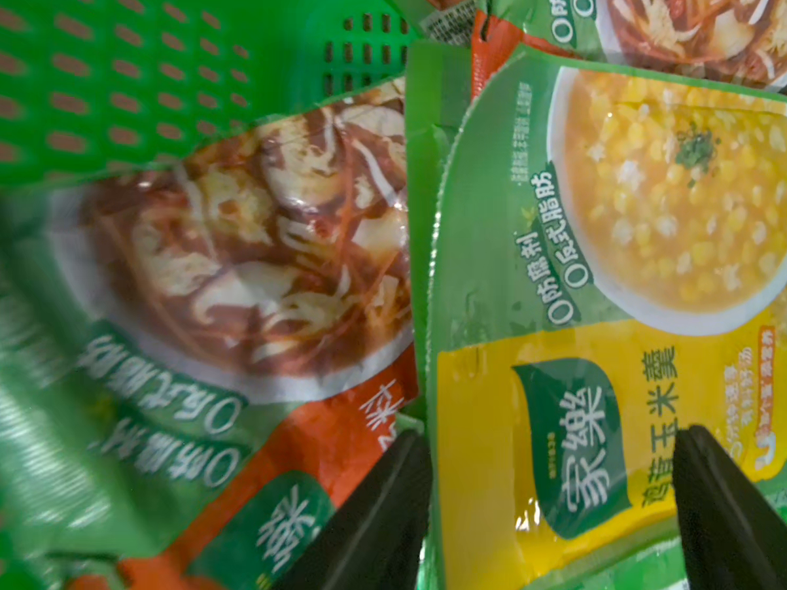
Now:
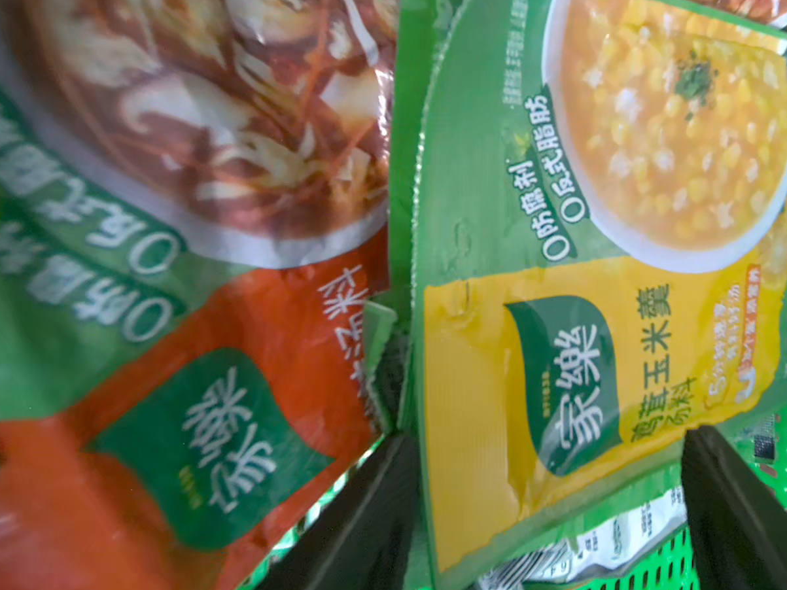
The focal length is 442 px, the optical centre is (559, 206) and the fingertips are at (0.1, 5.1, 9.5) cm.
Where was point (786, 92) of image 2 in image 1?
out of view
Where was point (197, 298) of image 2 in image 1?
[260, 439]
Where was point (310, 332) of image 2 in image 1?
[356, 444]
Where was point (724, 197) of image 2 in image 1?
[730, 259]
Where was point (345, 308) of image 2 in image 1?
[384, 418]
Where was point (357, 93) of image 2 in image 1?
[382, 230]
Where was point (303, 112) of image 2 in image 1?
[339, 256]
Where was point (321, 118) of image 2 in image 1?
[354, 256]
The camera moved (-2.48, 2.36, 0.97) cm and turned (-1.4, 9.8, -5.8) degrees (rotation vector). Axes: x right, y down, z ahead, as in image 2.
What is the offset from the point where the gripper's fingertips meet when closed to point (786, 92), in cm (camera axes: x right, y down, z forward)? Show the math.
Match in image 1: out of view, so can't triangulate
Depth by eye ~ 14.8 cm
Right of the camera ~ 7.6 cm
Down from the camera ~ -3.6 cm
Offset = (right, down, depth) - fingertips = (7.6, -3.6, 14.8) - (0.1, 5.1, 9.5) = (7.5, -8.7, 5.3) cm
Between the fingers? no
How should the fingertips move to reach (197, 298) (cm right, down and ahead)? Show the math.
Match in image 1: (260, 439)
Lens distortion: small, but non-square pixels can throw off triangulation
Depth by eye ~ 7.6 cm
Right of the camera = (x - centre x) * depth / focal length = (197 - 559) * 7.6 / 442 = -6.2 cm
Down from the camera = (y - centre y) * depth / focal length = (298 - 206) * 7.6 / 442 = 1.6 cm
Offset = (right, down, depth) - fingertips = (-6.2, 1.6, 7.6) - (0.1, 5.1, 9.5) = (-6.3, -3.5, -1.9) cm
Between the fingers? no
